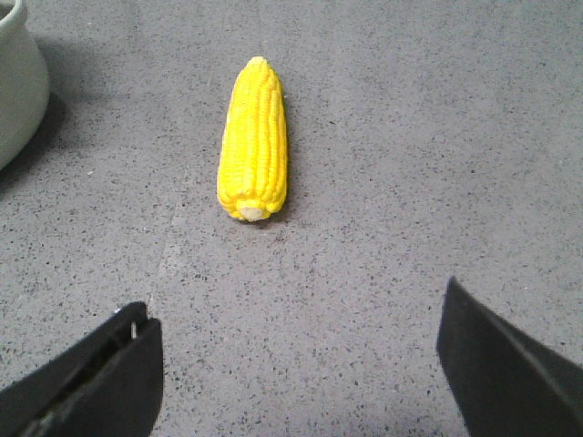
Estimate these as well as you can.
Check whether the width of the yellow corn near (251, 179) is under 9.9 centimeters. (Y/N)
Y
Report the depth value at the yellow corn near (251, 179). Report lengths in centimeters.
The yellow corn near (251, 179) sits about 31.2 centimeters away.
